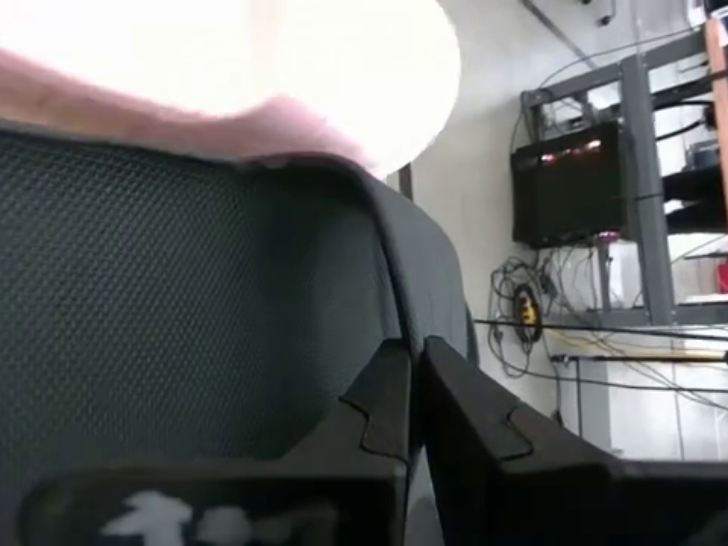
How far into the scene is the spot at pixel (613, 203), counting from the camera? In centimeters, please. Roughly 204.3 centimeters.
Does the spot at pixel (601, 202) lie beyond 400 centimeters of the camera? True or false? False.
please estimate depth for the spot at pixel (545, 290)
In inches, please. Roughly 94.3 inches.
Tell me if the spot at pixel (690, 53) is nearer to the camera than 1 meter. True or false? False.
